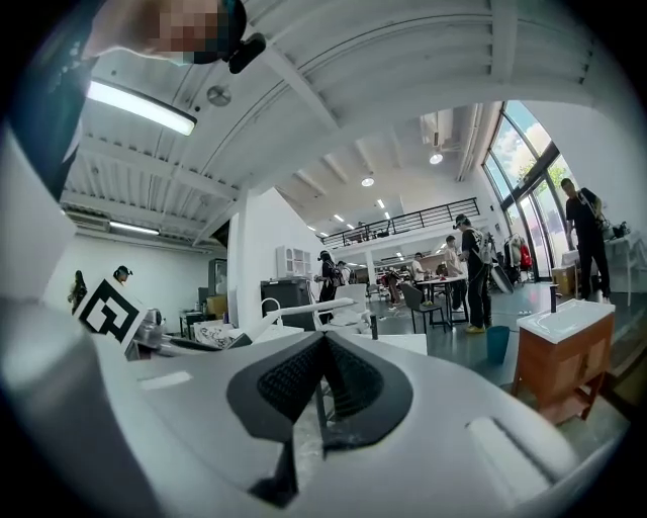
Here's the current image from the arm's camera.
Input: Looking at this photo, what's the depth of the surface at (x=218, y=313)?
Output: It's roughly 219.5cm from the lens.
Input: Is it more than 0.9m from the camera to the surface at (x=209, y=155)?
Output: yes
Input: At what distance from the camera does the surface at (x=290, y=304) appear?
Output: Close to 175.1cm.
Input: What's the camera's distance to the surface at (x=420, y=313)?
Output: Roughly 299.0cm from the viewpoint.
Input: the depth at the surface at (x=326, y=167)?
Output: 625.8cm from the camera.
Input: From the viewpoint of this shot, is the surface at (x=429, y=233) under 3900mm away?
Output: no
